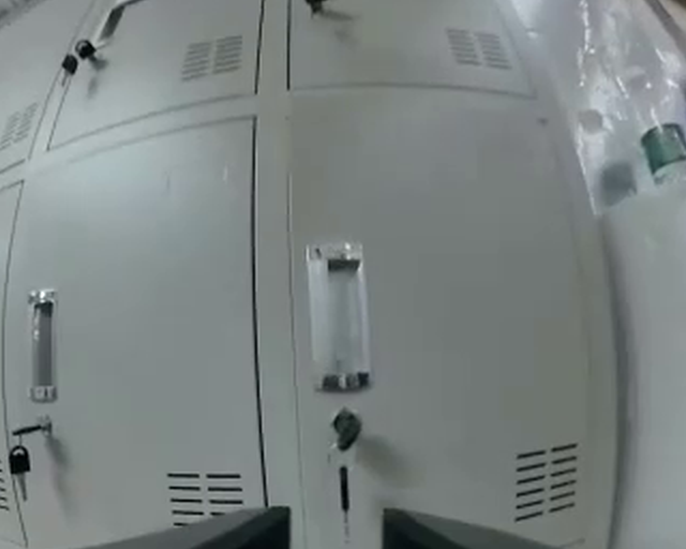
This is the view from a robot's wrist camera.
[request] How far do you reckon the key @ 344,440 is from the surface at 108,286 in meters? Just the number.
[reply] 0.245
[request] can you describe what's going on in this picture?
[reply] it's a close view of a bank of pale grey lockers with vent slots, handles and keys hanging from the locks. there's some clear plastic with a green patch at the upper right, and the dark tips of a gripper poke in at the bottom.
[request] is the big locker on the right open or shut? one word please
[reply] shut
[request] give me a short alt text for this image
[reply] a robot gripper's view of grey metal lockers with keys in their locks.
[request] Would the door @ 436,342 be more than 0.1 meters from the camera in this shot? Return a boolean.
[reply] true
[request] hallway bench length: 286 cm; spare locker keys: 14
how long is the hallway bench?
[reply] the hallway bench is 286 cm long.
